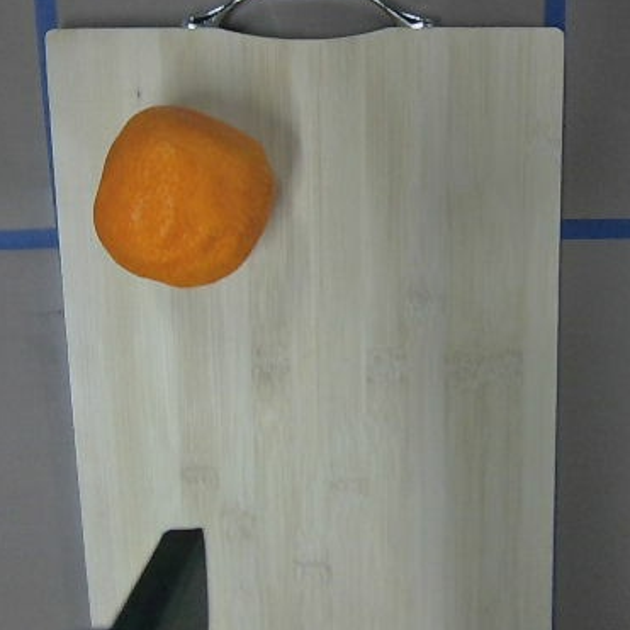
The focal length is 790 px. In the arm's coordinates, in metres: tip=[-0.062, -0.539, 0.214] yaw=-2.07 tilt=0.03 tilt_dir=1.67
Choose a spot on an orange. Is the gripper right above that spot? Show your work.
Orange: pixel (187, 187)
Where the gripper would land: (416, 322)
Error right in the picture ≈ -0.089 m
Error up in the picture ≈ 0.071 m
Picture right, in the arm's axes = (cos(yaw), sin(yaw)) = (cos(-2.07), sin(-2.07)) = (-0.479, -0.878)
Picture up, in the arm's axes = (-sin(yaw), cos(yaw)) = (0.878, -0.479)
Move = error right * picture right + error up * picture up = -0.089 * (-0.479, -0.878) + 0.071 * (0.878, -0.479) = (0.105, 0.044) m
Target = tip + move = (-0.062, -0.539) + (0.105, 0.044) = (0.043, -0.495) m
Length of the move = sqrt(0.105^2 + 0.044^2) = 0.114 m
Lined up (within 0.02 m)? 0.114 >= 0.02, so no
